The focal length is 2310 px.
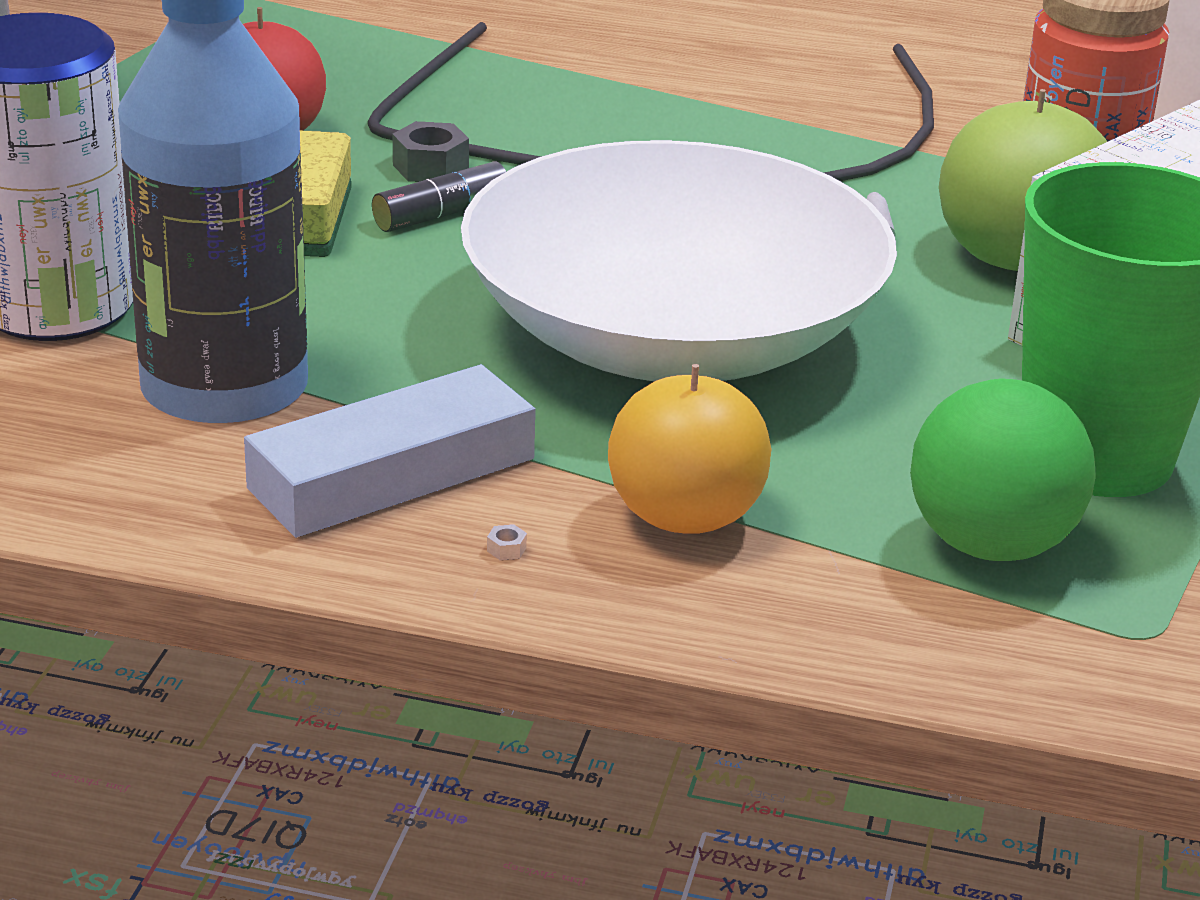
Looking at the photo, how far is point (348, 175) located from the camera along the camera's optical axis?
42.57 inches

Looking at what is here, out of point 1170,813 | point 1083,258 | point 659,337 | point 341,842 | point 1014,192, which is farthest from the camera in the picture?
point 341,842

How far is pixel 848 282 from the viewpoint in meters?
0.983

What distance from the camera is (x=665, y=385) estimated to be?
0.846 m

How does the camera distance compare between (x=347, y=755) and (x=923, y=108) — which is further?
(x=347, y=755)

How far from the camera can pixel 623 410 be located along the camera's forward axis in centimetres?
85.1

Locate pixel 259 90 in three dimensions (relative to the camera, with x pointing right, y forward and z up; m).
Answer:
(-0.127, 0.860, 0.134)

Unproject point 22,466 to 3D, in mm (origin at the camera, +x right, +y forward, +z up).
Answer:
(-221, 885, -6)

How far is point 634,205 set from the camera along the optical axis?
3.407ft

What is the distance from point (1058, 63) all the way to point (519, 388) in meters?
0.316

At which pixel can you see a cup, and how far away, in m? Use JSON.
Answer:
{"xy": [1116, 311], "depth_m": 0.841}

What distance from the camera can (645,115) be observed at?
3.869ft

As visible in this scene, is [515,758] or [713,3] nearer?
[713,3]

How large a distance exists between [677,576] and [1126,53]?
38.2 cm

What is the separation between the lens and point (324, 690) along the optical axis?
1.757 metres

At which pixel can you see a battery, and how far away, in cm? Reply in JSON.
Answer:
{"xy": [432, 197], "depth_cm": 105.9}

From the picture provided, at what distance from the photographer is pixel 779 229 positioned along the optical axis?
1.026 metres

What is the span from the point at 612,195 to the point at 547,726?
766mm

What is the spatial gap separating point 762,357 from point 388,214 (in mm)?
225
